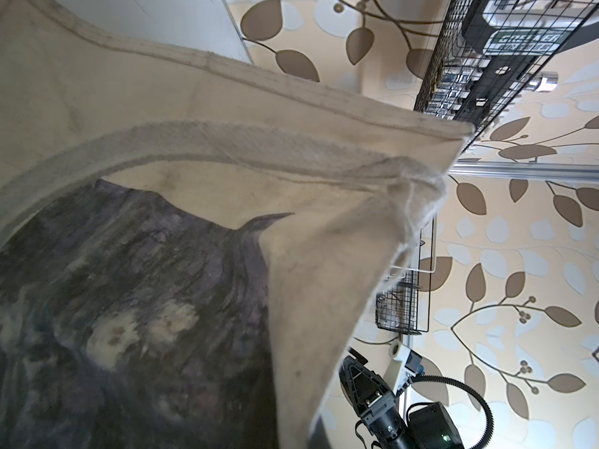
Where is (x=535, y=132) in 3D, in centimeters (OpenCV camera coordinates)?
(59.9, -22.1, 70.9)

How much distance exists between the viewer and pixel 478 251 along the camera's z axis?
0.864 metres

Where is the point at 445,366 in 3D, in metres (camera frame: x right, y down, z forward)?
(0.430, 0.392, 0.820)

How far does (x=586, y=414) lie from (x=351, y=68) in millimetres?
1017

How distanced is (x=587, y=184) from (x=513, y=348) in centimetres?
51.8

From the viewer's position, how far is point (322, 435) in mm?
65

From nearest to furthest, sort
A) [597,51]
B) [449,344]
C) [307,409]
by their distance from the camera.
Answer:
1. [307,409]
2. [597,51]
3. [449,344]

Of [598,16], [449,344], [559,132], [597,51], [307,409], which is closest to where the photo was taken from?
[307,409]

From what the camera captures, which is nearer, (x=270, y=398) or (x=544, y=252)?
(x=270, y=398)

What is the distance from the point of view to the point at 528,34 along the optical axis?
0.934 ft

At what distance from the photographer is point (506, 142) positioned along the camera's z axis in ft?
2.509

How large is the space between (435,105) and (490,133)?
0.464 m

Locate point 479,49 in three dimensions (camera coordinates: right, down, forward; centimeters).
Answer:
(20.1, -18.4, 30.9)

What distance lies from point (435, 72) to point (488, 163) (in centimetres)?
65.5

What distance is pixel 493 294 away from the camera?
2.744 ft

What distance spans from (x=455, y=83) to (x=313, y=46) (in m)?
0.290

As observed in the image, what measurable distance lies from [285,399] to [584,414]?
1082mm

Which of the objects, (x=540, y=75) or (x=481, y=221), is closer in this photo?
(x=540, y=75)

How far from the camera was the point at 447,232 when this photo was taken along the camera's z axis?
2.909 ft

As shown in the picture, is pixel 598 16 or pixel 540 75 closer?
pixel 598 16

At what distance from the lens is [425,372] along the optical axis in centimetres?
82.4

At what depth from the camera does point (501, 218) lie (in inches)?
34.38

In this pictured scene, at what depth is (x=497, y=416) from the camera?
77.9 cm
